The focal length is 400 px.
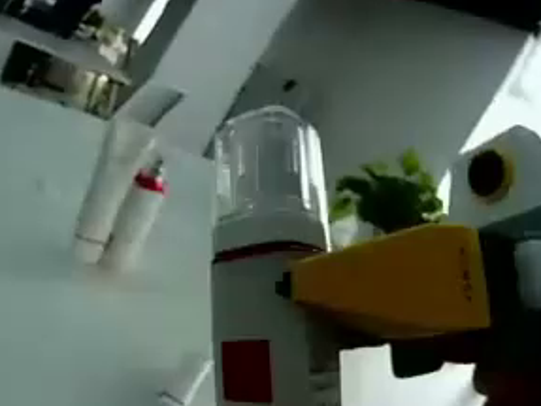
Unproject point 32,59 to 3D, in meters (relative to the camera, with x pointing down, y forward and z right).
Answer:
(-1.514, 3.358, -2.394)

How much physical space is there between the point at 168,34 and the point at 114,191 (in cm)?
266.8

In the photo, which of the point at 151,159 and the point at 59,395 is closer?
the point at 59,395

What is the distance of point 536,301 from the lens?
0.292 ft

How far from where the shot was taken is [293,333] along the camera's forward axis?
0.279 feet

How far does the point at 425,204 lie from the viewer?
1107 millimetres

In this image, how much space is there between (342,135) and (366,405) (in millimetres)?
2741

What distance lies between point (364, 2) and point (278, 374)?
3.800 meters

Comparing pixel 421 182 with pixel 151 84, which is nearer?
pixel 421 182

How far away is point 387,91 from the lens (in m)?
2.908

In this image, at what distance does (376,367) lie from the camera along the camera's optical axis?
604mm

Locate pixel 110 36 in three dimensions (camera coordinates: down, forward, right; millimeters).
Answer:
(-2176, 4558, -2055)

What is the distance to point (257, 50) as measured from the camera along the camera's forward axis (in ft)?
10.060

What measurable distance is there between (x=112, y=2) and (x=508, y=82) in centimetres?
518.7

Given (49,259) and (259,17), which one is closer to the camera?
(49,259)

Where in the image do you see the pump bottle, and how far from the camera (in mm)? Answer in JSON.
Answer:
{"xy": [268, 365], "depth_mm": 83}

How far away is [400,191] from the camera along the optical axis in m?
1.115

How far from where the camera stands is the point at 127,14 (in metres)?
5.241
